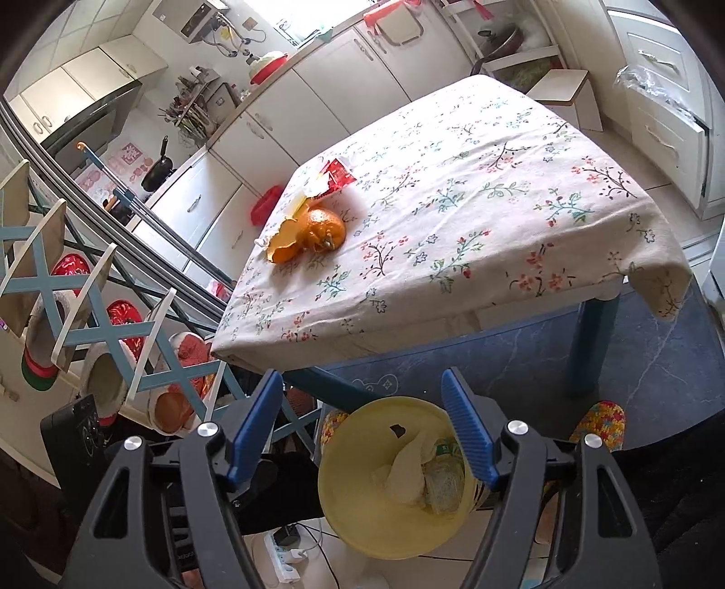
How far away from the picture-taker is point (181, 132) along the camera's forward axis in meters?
1.55

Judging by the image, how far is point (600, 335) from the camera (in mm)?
234

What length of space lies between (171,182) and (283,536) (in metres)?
1.61

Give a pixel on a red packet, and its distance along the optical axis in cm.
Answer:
(338, 175), 33.3 cm

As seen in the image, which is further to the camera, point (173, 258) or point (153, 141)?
point (153, 141)

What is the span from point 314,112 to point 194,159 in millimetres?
758

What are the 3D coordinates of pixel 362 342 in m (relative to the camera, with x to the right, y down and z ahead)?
(0.000, 0.033, 0.230)

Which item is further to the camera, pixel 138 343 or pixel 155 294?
pixel 155 294

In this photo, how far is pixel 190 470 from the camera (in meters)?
0.05

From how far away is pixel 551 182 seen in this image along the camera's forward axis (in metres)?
0.16

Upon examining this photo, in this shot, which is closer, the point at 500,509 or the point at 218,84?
the point at 500,509

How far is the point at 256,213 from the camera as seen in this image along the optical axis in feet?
4.88

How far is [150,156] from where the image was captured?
1.43m

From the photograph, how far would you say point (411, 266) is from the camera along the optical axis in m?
0.20

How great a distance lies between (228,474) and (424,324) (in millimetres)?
161

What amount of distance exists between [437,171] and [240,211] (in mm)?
1550

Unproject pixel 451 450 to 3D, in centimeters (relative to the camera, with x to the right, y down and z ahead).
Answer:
(15.3, 25.3, 41.4)

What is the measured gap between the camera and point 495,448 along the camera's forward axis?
6.7 centimetres
